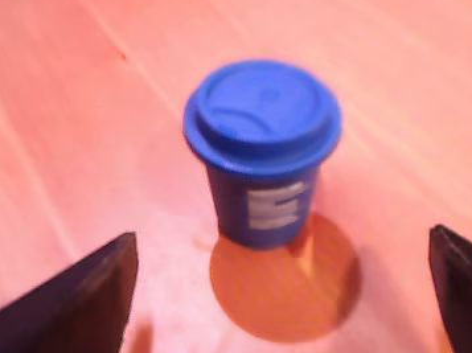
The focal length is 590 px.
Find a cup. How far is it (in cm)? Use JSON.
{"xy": [262, 122], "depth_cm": 12.7}
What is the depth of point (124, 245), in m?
0.121
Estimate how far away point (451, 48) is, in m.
0.216
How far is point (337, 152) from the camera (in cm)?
17.8
